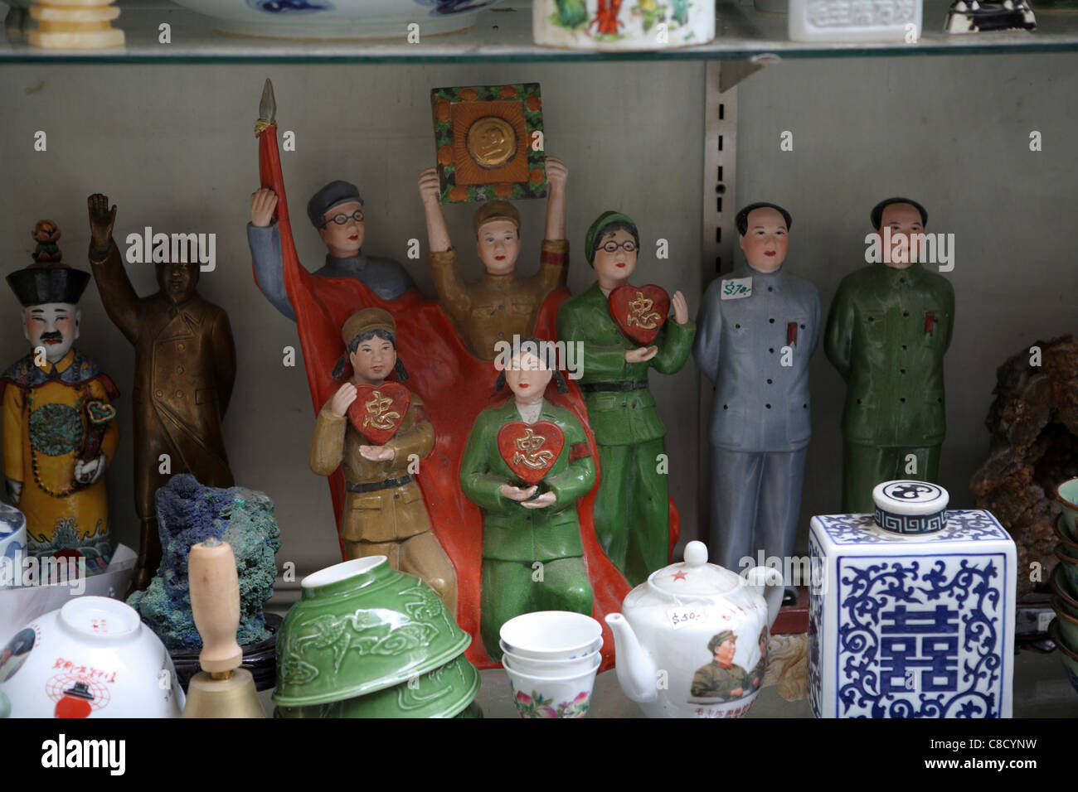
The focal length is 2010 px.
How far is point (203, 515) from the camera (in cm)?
132.5
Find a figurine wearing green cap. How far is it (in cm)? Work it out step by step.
Pixel: (625, 402)
Edges: (609, 211), (638, 580)
Size in pixels = √((638 - 609)² + (580 - 211)²) = 370 px
Physical size ≈ 26.2 cm
Depth = focal length × physical size / size in pixels = 2010 × 26.2 / 370 = 142.3 cm
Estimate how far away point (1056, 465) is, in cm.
141.5
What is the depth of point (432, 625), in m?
1.253
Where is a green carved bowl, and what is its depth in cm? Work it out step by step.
Pixel: (405, 696)
Edges: (274, 716), (477, 683)
Size in pixels = √((477 - 274)² + (716 - 683)²) = 206 px
Physical size ≈ 12.6 cm
Depth = focal length × physical size / size in pixels = 2010 × 12.6 / 206 = 122.9 cm
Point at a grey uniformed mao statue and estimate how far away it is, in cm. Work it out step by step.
Pixel: (757, 391)
Edges: (754, 562), (764, 204)
Size in pixels = √((764 - 754)² + (562 - 204)²) = 358 px
Physical size ≈ 25.6 cm
Depth = focal length × physical size / size in pixels = 2010 × 25.6 / 358 = 143.7 cm
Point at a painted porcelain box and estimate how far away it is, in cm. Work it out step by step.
Pixel: (912, 609)
Edges: (910, 717), (912, 482)
Size in pixels = √((912 - 910)² + (717 - 482)²) = 235 px
Physical size ≈ 14.6 cm
Depth = focal length × physical size / size in pixels = 2010 × 14.6 / 235 = 124.9 cm
